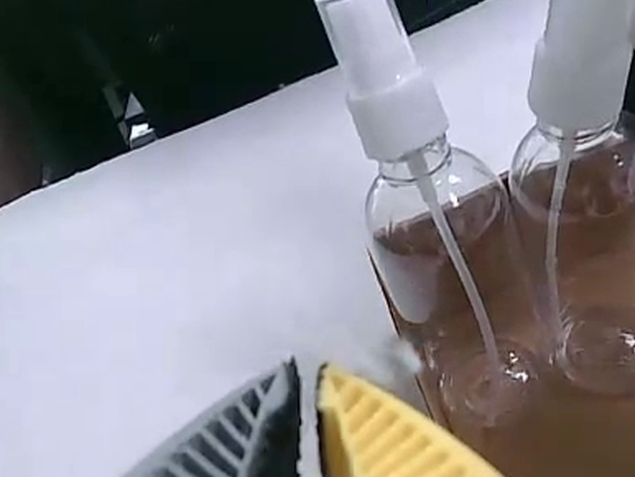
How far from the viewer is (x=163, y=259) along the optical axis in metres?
0.371

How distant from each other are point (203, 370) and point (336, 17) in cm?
17.6

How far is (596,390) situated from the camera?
0.241 meters

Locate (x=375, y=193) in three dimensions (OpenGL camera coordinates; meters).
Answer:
(0.016, 0.012, -0.202)

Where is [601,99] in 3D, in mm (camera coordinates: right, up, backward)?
(69, 34, -178)

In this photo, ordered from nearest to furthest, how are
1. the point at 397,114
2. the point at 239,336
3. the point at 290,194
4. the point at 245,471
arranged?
the point at 245,471
the point at 397,114
the point at 239,336
the point at 290,194

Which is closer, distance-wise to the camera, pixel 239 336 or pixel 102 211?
pixel 239 336

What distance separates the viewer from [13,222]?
448 mm

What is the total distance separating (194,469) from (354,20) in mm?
111

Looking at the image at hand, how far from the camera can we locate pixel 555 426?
0.238m

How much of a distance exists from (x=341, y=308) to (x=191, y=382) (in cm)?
6.7

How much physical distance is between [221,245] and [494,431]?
0.171 metres

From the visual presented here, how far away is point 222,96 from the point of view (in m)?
0.684

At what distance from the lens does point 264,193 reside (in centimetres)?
38.6

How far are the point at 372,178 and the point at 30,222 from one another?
0.688 ft

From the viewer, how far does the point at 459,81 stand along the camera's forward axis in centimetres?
40.5

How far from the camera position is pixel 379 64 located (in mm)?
174

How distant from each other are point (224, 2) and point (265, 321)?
0.389 metres

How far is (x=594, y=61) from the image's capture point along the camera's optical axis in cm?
17.0

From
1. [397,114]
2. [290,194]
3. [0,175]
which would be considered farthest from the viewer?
[0,175]

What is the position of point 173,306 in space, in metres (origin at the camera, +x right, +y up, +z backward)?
(-0.066, -0.031, -0.342)

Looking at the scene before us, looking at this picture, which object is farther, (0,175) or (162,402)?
(0,175)

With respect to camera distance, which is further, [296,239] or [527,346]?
[296,239]
